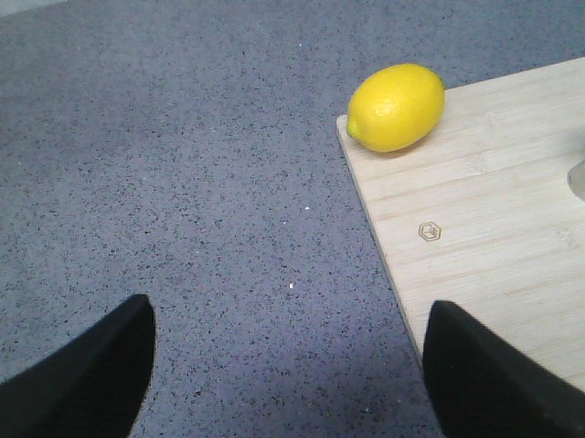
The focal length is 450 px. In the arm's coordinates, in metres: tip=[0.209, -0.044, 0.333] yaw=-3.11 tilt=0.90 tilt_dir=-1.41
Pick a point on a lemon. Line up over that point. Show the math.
Lemon: at (395, 109)
Spot straight below the gripper: (328, 415)
Offset right in the image ≈ 0.060 m
Offset up in the image ≈ 0.211 m
Image right, in the arm's axes = (cos(yaw), sin(yaw)) = (cos(-3.11), sin(-3.11)) = (-1.000, -0.032)
Image up, in the arm's axes = (-sin(yaw), cos(yaw)) = (0.032, -1.000)
Move = offset right · image right + offset up · image up = 0.060 · (-1.000, -0.032) + 0.211 · (0.032, -1.000) = (-0.053, -0.213) m
Goal = tip + move = (0.209, -0.044) + (-0.053, -0.213) = (0.156, -0.257) m
Distance to move = √((-0.053)² + (-0.213)²) = 0.219 m
Lined up before moving (within 0.02 m)? 0.219 ≥ 0.02, so no
